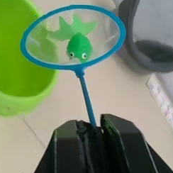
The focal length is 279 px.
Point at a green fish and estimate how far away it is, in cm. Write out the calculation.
Pixel: (79, 46)
Edges: (68, 43), (91, 51)
Size in pixels = sqrt((91 - 68)^2 + (51 - 43)^2) = 24 px
Real size ≈ 1.7 cm
Distance from the camera = focal length * real size / size in pixels = 279 * 1.7 / 24 = 19.8 cm
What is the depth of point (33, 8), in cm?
26.3
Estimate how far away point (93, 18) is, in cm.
20.0
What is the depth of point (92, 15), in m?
0.200
